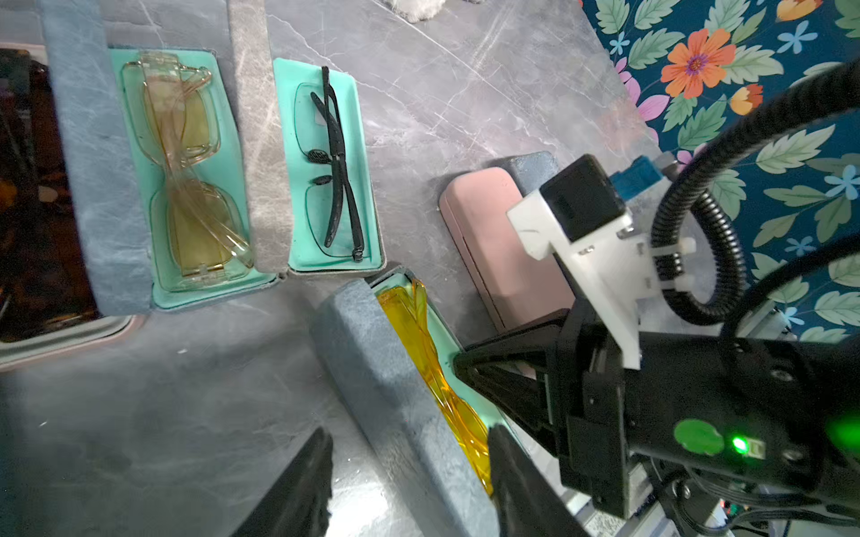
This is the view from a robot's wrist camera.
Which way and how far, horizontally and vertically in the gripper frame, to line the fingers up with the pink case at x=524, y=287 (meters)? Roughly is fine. right 0.08 metres; down 0.03 metres
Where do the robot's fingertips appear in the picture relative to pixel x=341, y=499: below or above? above
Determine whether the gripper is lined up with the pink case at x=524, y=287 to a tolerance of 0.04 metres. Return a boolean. false
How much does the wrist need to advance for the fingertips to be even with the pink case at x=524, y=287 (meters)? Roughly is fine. 0.14 metres
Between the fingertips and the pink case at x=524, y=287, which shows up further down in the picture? the fingertips
